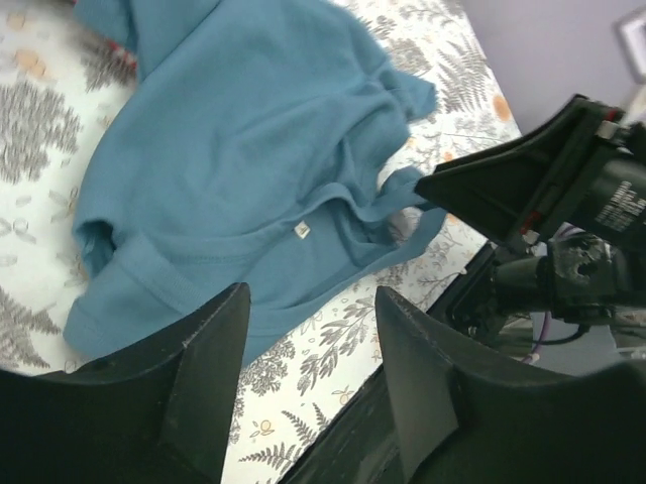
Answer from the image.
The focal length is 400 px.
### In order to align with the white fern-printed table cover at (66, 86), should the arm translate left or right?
left

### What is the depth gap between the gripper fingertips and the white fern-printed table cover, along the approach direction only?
0.155 meters

